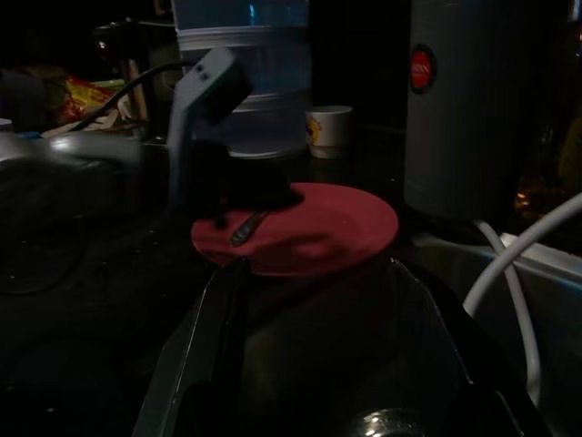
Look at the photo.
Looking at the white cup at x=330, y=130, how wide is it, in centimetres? ~7.2 cm
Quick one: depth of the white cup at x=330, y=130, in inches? ~24.6 in
